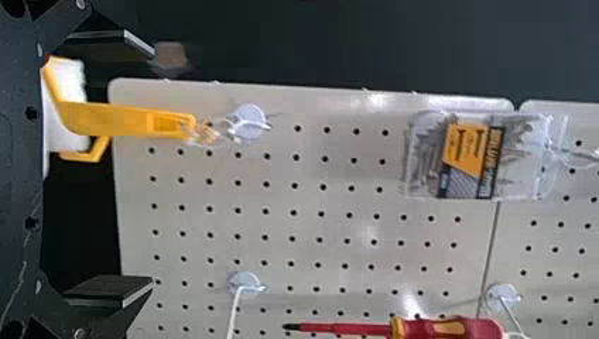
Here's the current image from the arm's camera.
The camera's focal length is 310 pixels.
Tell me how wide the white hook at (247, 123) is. Approx. 3.9 cm.
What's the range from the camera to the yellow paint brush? Approx. 24.6 cm.
